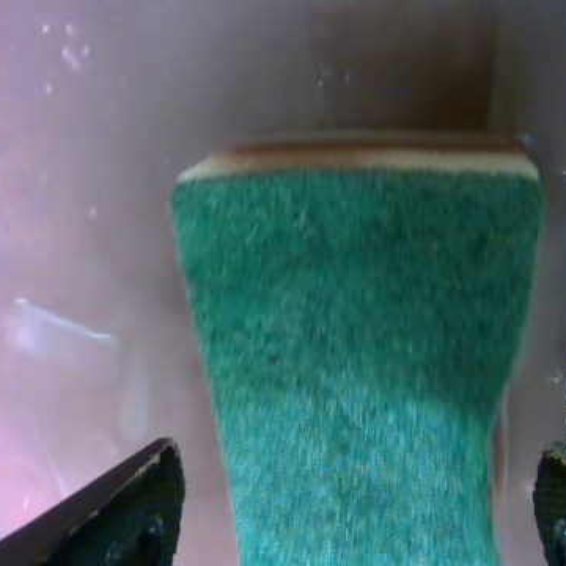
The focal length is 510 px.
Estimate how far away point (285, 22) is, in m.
0.091
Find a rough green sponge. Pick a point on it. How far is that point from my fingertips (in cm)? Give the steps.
Where the fingertips would meet: pixel (355, 468), depth ≈ 9.5 cm
Rough green sponge: pixel (356, 268), depth ≈ 7.5 cm
Ahead = object depth − fingertip depth = 7.5 − 9.5 = -2.0 cm
Right of the fingertips ≈ 0.0 cm
Down from the fingertips ≈ -3.7 cm
Straight-line distance = √(ahead² + right² + down²) = √((-2.0)² + 0.0² + (-3.7)²) = 4.2 cm
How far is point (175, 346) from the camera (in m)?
0.121
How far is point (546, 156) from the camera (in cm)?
9.7
